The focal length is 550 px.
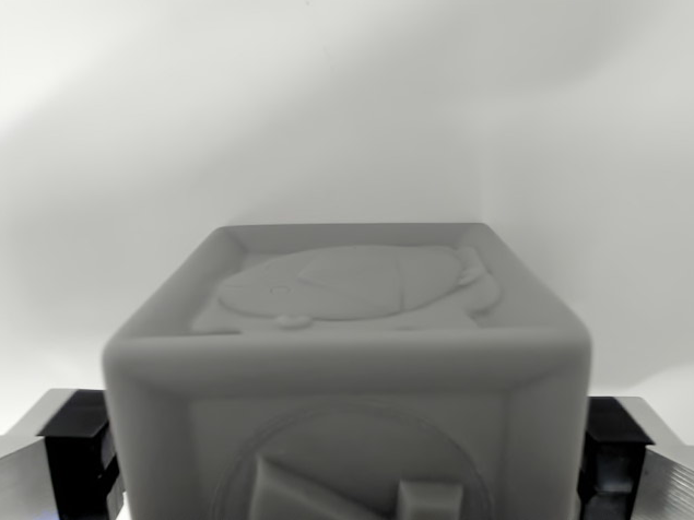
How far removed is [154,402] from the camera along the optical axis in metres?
0.07

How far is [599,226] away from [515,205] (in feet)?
0.06

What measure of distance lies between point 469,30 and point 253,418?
75mm

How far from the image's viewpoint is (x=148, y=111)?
10.4 cm

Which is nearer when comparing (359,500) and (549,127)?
(359,500)

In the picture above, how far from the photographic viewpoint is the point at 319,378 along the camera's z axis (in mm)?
66

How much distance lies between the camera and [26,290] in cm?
11.6

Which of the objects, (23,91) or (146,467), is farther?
(23,91)

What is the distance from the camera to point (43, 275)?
0.12 metres

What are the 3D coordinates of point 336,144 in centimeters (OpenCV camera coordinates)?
(-0.2, -2.2, 10.5)

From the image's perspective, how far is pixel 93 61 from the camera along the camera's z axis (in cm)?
10.2

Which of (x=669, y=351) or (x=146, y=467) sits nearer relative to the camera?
(x=146, y=467)

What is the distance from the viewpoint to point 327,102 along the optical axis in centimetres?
10.3

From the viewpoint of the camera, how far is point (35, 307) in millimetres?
117

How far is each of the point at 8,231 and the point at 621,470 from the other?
0.12 m

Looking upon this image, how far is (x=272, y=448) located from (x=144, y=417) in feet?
0.05

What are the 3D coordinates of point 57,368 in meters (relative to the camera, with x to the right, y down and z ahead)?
(-0.063, 0.024, 0.121)

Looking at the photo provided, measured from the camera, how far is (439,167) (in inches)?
4.17

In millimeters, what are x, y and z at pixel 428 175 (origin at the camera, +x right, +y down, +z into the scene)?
(16, -16, 106)

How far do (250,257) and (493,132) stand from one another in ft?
0.17
